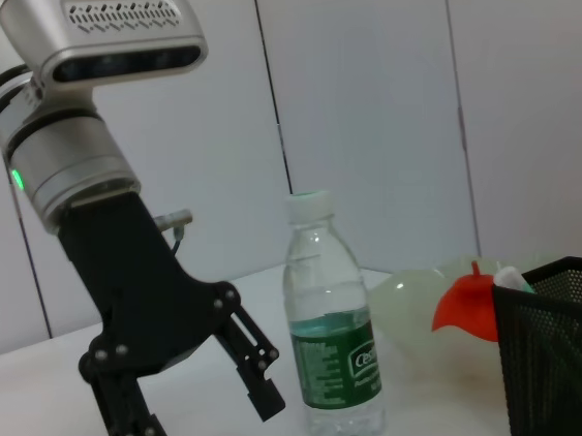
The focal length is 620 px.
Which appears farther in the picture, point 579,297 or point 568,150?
point 568,150

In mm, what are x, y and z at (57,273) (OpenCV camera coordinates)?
(-316, 75, 866)

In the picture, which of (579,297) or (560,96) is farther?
(560,96)

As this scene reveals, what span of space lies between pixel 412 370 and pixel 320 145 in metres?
0.464

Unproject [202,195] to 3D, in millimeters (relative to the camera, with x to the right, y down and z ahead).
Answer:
(-136, -34, 960)

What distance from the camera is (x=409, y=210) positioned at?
800 mm

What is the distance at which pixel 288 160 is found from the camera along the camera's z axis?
3.346ft

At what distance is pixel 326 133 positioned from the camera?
3.004 ft

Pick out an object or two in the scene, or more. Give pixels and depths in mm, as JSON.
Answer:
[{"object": "orange", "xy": [466, 304], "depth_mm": 521}, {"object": "bottle", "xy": [332, 334], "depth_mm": 424}]

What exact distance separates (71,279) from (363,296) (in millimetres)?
564

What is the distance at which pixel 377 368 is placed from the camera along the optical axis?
17.64 inches

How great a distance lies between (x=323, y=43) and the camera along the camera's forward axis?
87.2cm

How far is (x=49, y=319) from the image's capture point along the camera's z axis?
865 millimetres

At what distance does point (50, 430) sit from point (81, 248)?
1.021ft

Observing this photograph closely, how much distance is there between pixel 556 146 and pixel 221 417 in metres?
0.397

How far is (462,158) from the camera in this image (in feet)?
2.304

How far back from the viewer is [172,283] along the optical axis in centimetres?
33.3

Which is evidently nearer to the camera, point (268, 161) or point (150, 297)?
point (150, 297)
